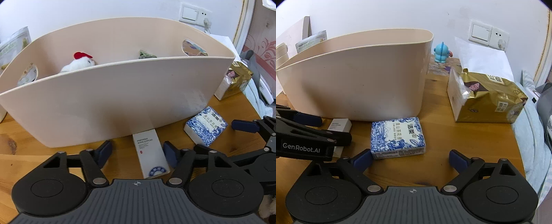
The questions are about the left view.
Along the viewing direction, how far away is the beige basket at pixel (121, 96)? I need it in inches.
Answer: 3.8 in.
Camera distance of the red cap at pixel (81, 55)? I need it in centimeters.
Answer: 21.3 cm.
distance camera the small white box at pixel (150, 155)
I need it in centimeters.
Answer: 14.2 cm.
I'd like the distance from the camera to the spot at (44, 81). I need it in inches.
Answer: 2.5 in.
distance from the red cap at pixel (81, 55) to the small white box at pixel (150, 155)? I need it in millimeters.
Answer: 213 mm.
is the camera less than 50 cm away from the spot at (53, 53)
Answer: Yes.
